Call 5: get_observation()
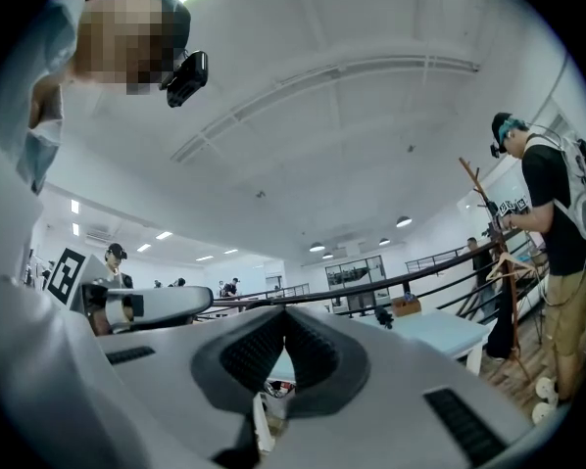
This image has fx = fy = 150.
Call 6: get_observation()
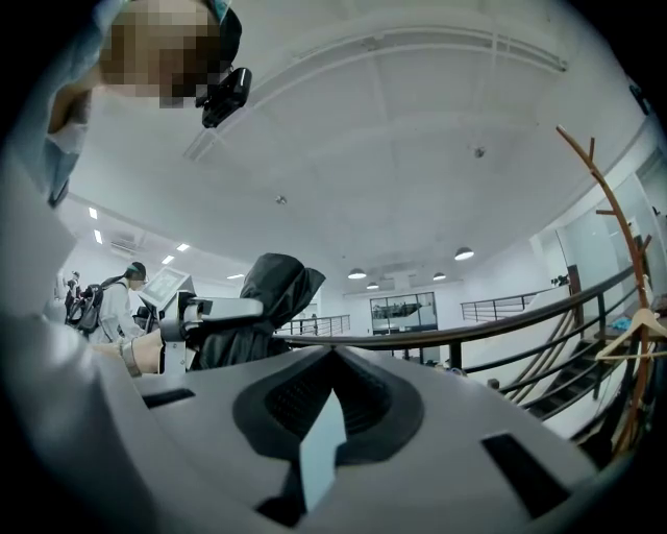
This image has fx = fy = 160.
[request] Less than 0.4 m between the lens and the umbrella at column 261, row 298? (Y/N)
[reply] Y.
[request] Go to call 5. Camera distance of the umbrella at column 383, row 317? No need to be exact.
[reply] 0.9 m.
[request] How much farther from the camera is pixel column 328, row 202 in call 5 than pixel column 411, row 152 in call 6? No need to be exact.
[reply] 2.6 m.
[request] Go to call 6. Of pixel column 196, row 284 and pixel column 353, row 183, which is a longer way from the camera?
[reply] Pixel column 196, row 284.
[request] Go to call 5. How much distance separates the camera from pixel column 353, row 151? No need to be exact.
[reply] 3.0 m.
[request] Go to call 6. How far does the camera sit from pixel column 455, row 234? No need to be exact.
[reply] 4.5 m.
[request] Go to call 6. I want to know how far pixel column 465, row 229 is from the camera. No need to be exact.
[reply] 4.2 m.
